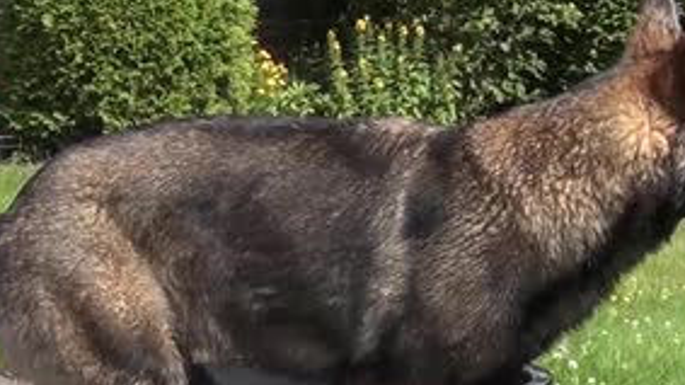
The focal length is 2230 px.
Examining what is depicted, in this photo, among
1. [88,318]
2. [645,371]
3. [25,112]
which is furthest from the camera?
[25,112]

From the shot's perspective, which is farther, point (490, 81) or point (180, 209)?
point (490, 81)

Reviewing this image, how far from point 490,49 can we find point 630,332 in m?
6.86

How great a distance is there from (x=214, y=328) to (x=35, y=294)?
16.4 inches

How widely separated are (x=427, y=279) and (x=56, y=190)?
864mm

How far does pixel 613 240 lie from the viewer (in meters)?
5.14

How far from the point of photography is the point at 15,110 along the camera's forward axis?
14.1 m

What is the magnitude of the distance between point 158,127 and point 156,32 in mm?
8782

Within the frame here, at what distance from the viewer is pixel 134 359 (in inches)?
196

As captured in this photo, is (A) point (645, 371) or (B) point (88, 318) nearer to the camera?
(B) point (88, 318)

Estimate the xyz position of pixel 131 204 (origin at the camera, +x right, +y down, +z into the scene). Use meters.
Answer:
(-0.48, 0.03, 5.03)

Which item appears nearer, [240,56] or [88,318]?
[88,318]

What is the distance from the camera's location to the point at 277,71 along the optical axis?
14.9 metres

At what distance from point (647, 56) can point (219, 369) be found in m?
1.24

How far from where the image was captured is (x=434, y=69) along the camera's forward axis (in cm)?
1543

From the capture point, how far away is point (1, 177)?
12.9 meters

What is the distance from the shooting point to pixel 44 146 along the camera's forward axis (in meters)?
14.1

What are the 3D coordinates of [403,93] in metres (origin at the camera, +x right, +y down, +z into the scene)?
(0.40, -0.66, 14.78)

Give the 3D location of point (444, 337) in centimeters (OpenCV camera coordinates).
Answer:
(23, 32, 495)

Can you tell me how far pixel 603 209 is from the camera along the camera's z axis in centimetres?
510

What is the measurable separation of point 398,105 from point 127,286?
978 cm

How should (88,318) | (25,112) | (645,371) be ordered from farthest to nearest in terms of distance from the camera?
(25,112) → (645,371) → (88,318)

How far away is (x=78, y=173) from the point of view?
5073 millimetres
